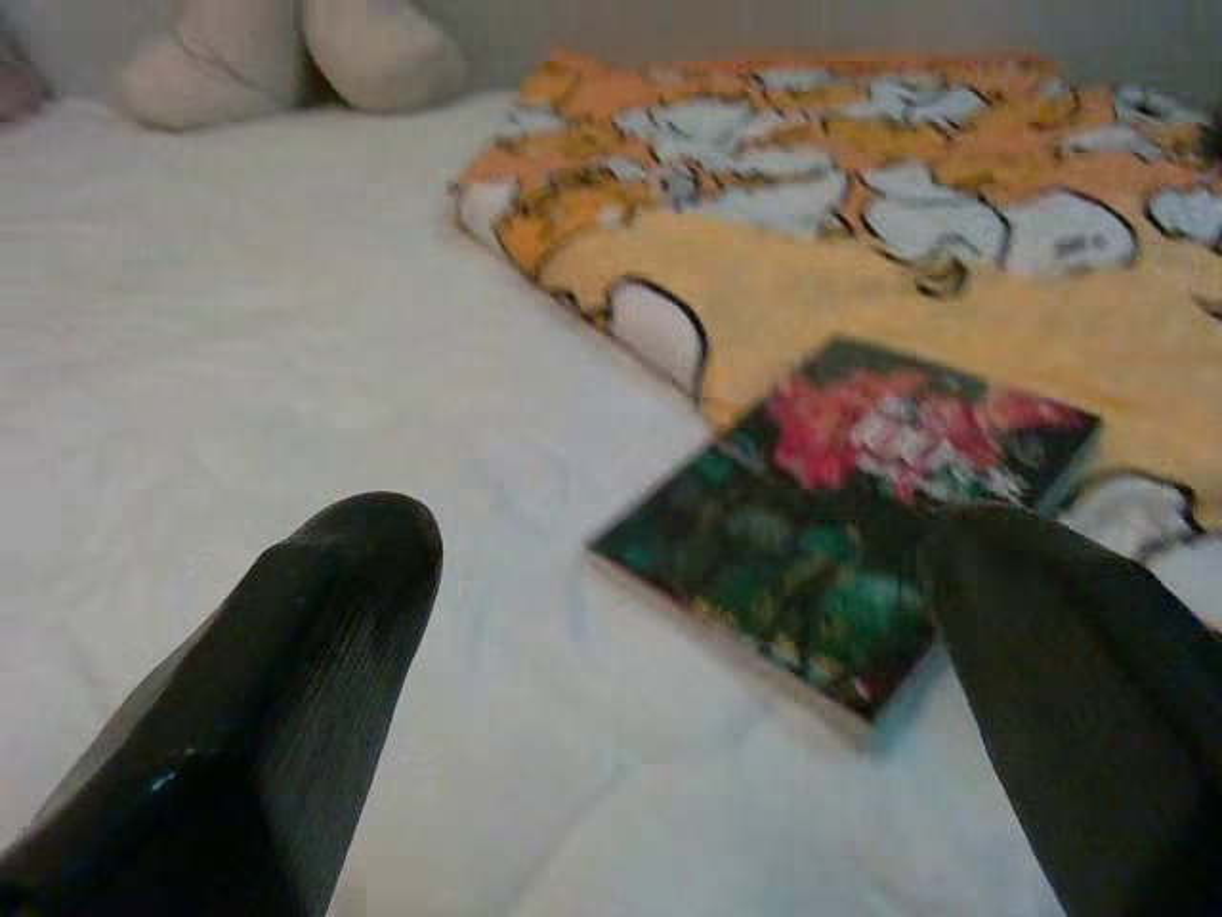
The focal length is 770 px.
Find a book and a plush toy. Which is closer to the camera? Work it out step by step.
Book: pixel (783, 533), depth: about 31.9 cm
Plush toy: pixel (231, 62), depth: about 100.1 cm
Depths: 31.9 < 100.1
Closer to the camera: book
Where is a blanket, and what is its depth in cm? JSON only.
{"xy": [982, 214], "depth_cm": 61.5}
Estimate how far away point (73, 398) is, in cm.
46.5
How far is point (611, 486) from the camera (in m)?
0.37
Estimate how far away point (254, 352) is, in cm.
50.4
